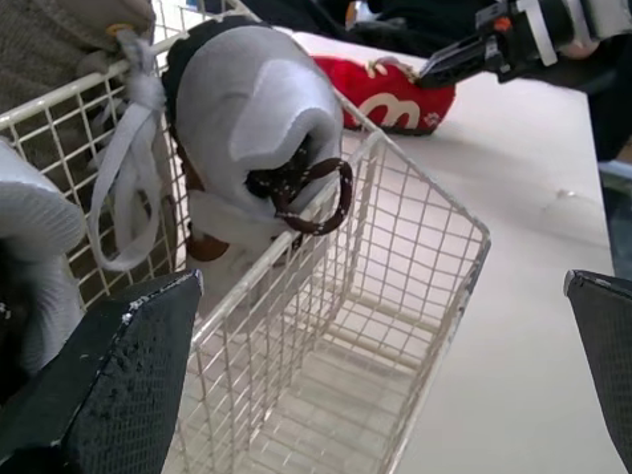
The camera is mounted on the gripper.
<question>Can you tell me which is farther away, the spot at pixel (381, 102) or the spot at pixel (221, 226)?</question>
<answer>the spot at pixel (381, 102)</answer>
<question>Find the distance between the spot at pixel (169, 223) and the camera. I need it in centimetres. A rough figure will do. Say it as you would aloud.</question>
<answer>twenty-three centimetres</answer>
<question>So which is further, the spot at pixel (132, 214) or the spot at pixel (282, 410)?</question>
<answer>the spot at pixel (282, 410)</answer>
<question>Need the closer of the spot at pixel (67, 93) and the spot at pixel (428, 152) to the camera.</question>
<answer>the spot at pixel (67, 93)</answer>
